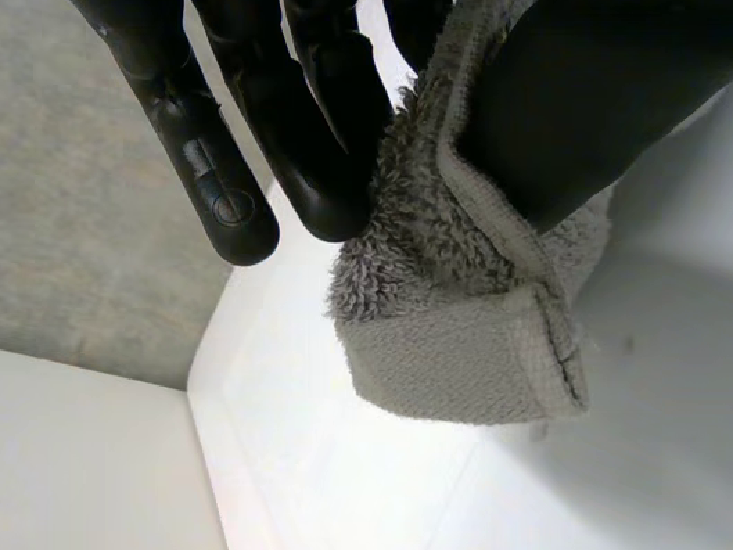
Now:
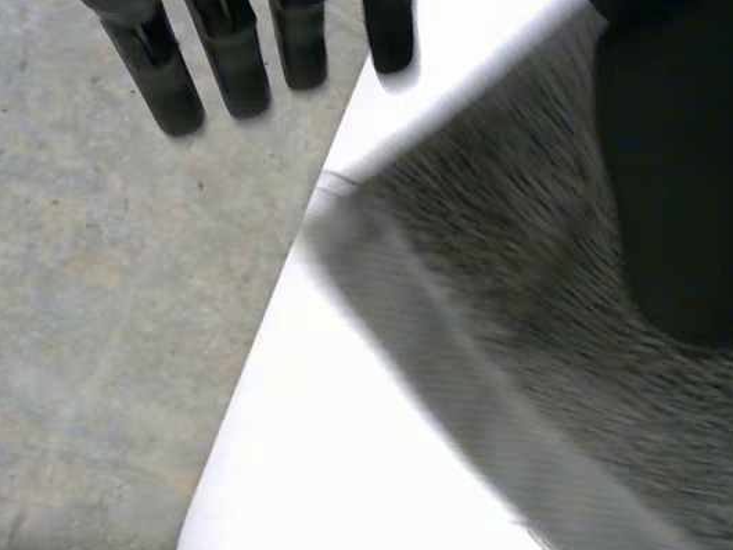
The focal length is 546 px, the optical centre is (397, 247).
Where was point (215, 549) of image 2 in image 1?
[224, 360]
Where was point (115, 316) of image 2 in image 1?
[152, 208]
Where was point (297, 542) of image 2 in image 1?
[284, 333]
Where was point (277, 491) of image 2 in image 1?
[271, 313]
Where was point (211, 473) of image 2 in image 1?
[216, 322]
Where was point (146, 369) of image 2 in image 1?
[172, 247]
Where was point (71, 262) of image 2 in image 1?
[123, 167]
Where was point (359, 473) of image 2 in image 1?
[323, 288]
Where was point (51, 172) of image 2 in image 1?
[112, 101]
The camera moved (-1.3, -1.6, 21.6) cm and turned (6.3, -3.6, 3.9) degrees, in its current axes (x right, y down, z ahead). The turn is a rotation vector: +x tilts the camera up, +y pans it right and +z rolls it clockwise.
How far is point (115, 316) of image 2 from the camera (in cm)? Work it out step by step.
Same point in image 1: (152, 208)
Lens distortion: small
Without the rotation = (152, 208) rotated by (-6.3, 3.6, -3.9) degrees = (192, 283)
Shift in x = 192 - 115 = 77 px
Pixels from centre = 192 - 397 = -205 px
Depth = (focal length * move right - pixels from centre * move ahead) / shift = (546 * (-1.3) - (-205) * 21.6) / 77 = (-709.8 - (-4428)) / 77 = 3718.2 / 77 = 48.3 cm
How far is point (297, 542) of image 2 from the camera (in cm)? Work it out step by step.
Same point in image 1: (284, 333)
Lens distortion: small
Without the rotation = (284, 333) rotated by (-6.3, 3.6, -3.9) degrees = (325, 401)
Shift in y = 401 - 542 = -141 px
Pixels from centre = 401 - 247 = 154 px
Depth = (focal length * move down - pixels from centre * move ahead) / shift = (546 * (-1.6) - 154 * 21.6) / (-141) = (-873.6 - 3326.4) / (-141) = -4200 / (-141) = 29.8 cm
